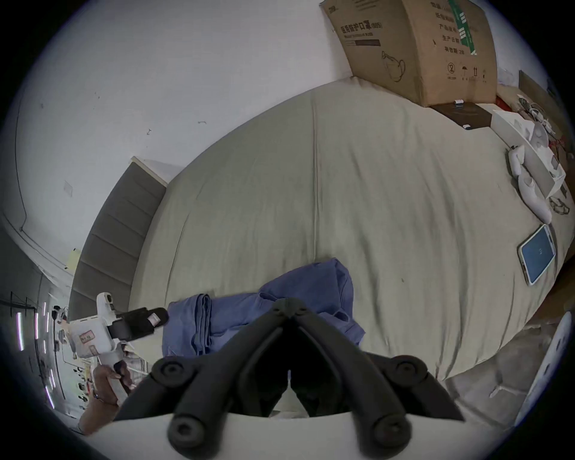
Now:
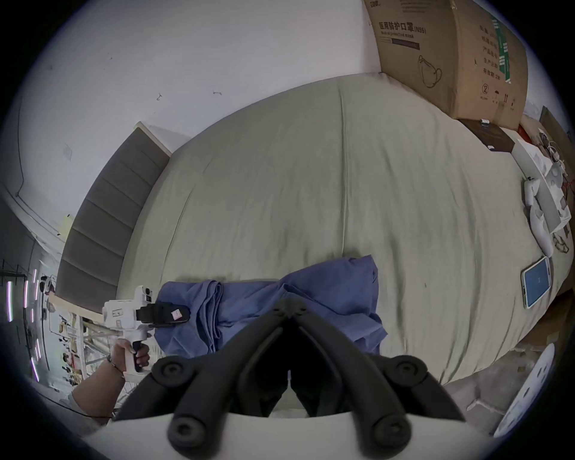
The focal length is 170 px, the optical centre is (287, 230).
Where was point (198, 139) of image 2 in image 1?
[190, 167]
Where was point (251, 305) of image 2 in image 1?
[237, 315]
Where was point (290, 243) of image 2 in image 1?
[269, 256]
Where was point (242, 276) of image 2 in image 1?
[231, 289]
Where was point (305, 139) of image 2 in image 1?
[281, 156]
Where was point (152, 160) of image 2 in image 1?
[150, 191]
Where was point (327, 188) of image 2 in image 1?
[300, 200]
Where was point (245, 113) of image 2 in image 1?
[230, 137]
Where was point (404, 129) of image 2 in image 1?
[373, 128]
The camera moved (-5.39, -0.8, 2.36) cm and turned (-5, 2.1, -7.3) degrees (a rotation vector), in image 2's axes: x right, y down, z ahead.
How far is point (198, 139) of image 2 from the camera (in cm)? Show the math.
Same point in image 1: (190, 167)
Lens distortion: too large to triangulate
Depth ≈ 84.6 cm
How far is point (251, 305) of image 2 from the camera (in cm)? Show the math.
Same point in image 1: (237, 315)
Lens distortion: too large to triangulate
Depth ≈ 24.6 cm
